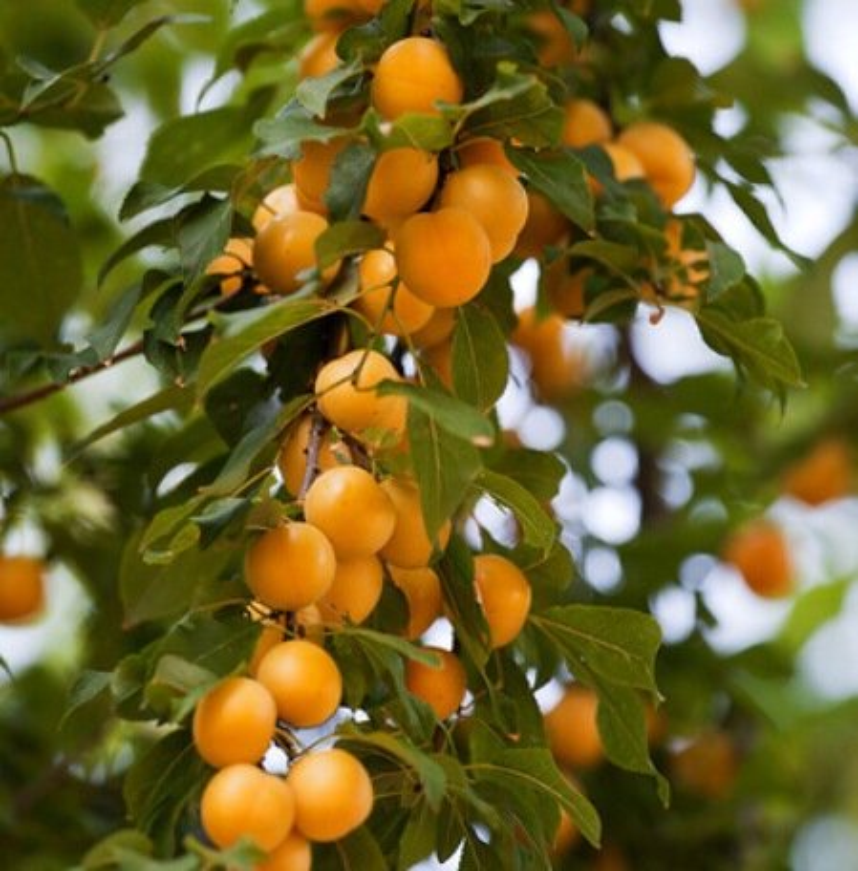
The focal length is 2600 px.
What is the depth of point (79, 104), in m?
0.942
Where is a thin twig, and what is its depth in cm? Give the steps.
Location: (312, 453)
Edge pixels: (302, 501), (320, 413)
Size in the image = sqrt((320 - 302)**2 + (501 - 413)**2) = 90 px
Real size ~ 2.6 cm
Distance from the camera = focal length * real size / size in the image = 2600 * 2.6 / 90 = 75.1 cm
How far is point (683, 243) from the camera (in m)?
0.907
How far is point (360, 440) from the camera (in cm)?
76.5
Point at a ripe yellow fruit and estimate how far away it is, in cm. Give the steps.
Location: (444, 256)
Edge pixels: (415, 214), (471, 298)
Size in the image = sqrt((471 - 415)**2 + (298 - 214)**2) = 101 px
Real size ~ 2.8 cm
Distance from the camera = focal length * real size / size in the image = 2600 * 2.8 / 101 = 72.1 cm
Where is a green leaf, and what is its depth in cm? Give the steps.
Location: (440, 467)
Edge pixels: (419, 405), (434, 537)
Size in the image = sqrt((434 - 419)**2 + (537 - 405)**2) = 133 px
Real size ~ 3.7 cm
Distance from the camera = focal length * real size / size in the image = 2600 * 3.7 / 133 = 72.3 cm
